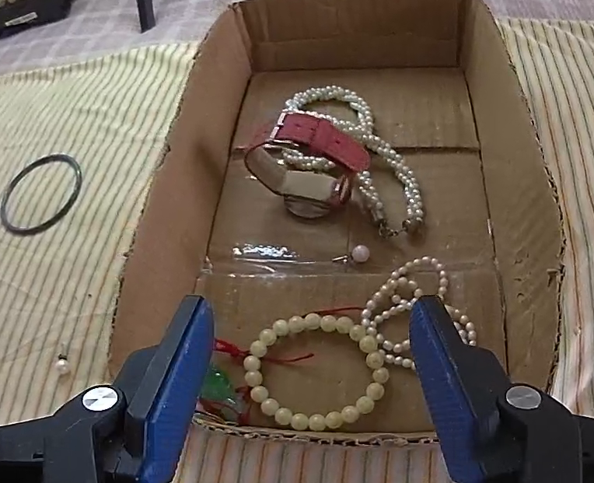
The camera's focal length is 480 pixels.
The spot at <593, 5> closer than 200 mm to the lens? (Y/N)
N.
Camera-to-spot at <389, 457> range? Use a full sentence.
Seen from the camera, the spot at <389, 457> lies at a depth of 192 mm.
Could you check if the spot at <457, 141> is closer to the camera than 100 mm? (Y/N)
N.
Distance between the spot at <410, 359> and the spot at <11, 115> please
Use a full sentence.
As the crow flies, the spot at <410, 359> to the spot at <11, 115> is 384 mm.
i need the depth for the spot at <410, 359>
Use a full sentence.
The spot at <410, 359> sits 205 mm from the camera.
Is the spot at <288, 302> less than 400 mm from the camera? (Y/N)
Y.
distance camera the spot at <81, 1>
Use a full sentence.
The distance between the lens and the spot at <81, 1> is 474 mm.
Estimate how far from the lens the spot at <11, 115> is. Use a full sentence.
Seen from the camera, the spot at <11, 115> lies at a depth of 367 mm.
